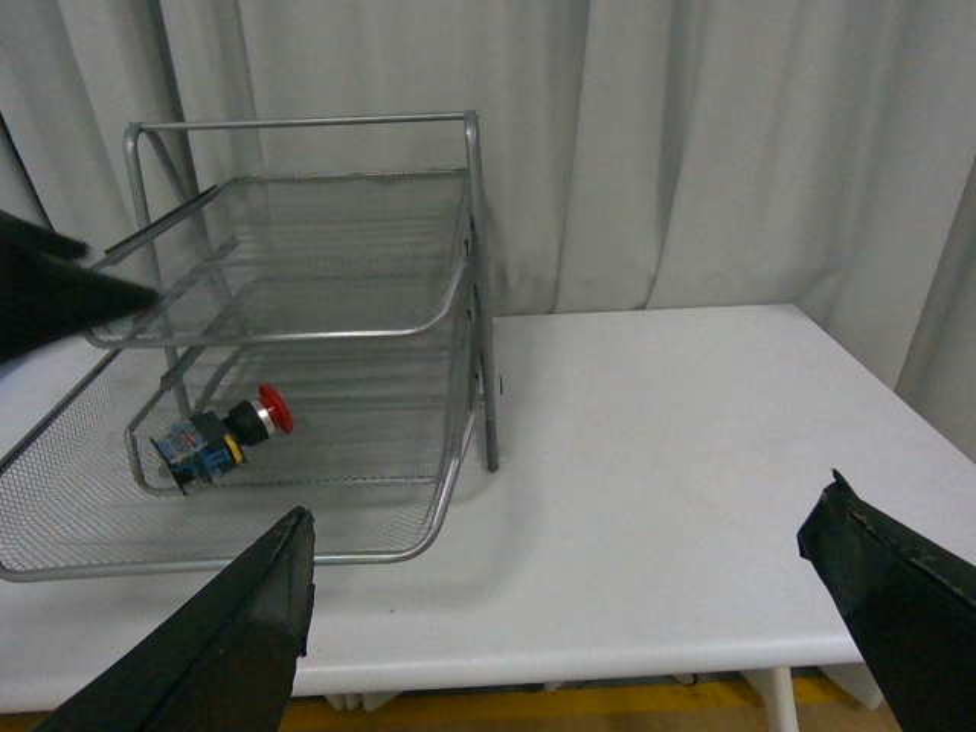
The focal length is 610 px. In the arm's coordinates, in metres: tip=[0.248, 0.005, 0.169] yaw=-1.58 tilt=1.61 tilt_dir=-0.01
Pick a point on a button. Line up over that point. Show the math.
Button: pixel (221, 432)
Where the gripper would land: below the picture
Gap right in the picture ≈ -0.181 m
Gap up in the picture ≈ 0.239 m
Picture right, in the arm's axes = (cos(yaw), sin(yaw)) = (cos(-1.58), sin(-1.58)) = (-0.009, -1.000)
Picture up, in the arm's axes = (-sin(yaw), cos(yaw)) = (1.000, -0.009)
Move = gap right × picture right + gap up × picture up = -0.181 × (-0.009, -1.000) + 0.239 × (1.000, -0.009) = (0.241, 0.179) m
New position = tip + move = (0.248, 0.005) + (0.241, 0.179) = (0.489, 0.184) m
Distance to move = √(0.241² + 0.179²) = 0.300 m
Already lined up (within 0.02 m)? 0.300 ≥ 0.02, so no
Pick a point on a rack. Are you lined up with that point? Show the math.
Rack: pixel (478, 305)
Where the gripper would land: below the picture
Gap right in the picture ≈ -0.022 m
Gap up in the picture ≈ 0.373 m
Picture right, in the arm's axes = (cos(yaw), sin(yaw)) = (cos(-1.58), sin(-1.58)) = (-0.009, -1.000)
Picture up, in the arm's axes = (-sin(yaw), cos(yaw)) = (1.000, -0.009)
Move = gap right × picture right + gap up × picture up = -0.022 × (-0.009, -1.000) + 0.373 × (1.000, -0.009) = (0.373, 0.019) m
New position = tip + move = (0.248, 0.005) + (0.373, 0.019) = (0.621, 0.024) m
Distance to move = √(0.373² + 0.019²) = 0.373 m
Lined up (within 0.02 m)? 0.373 ≥ 0.02, so no
